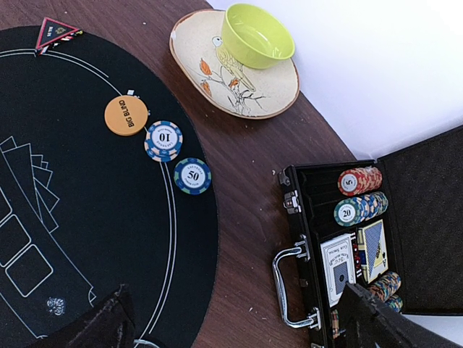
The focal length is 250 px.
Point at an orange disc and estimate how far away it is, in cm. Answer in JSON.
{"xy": [126, 112], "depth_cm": 24.4}
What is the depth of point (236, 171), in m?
0.293
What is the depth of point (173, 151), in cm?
25.4
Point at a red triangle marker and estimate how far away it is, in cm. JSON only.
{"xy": [53, 30], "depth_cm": 21.6}
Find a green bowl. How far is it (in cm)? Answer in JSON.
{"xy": [256, 38], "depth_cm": 34.3}
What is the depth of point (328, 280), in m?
0.278
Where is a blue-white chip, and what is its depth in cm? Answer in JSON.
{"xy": [192, 173], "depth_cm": 25.7}
